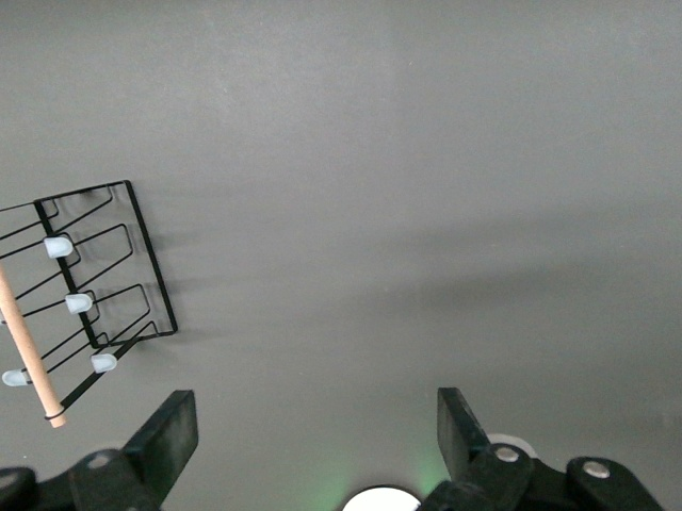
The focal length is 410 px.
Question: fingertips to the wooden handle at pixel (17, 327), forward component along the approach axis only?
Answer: 25.1 cm

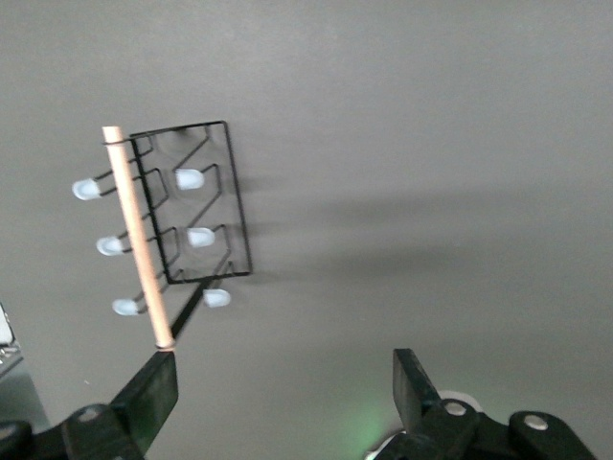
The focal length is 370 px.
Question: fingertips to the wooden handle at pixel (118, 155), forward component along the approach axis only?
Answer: 19.0 cm

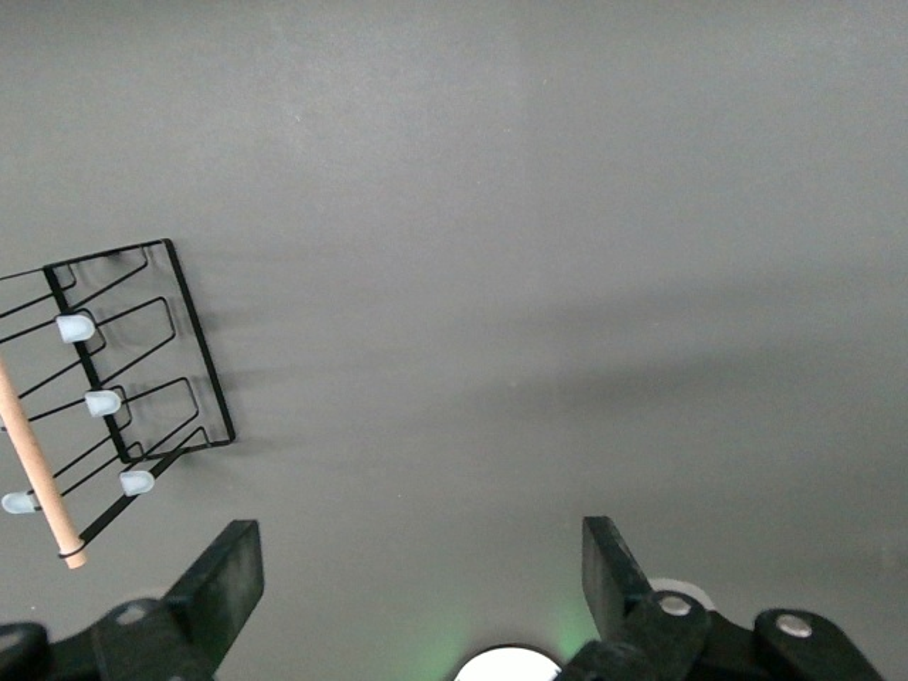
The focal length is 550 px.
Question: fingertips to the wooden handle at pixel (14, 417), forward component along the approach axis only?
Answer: 24.8 cm

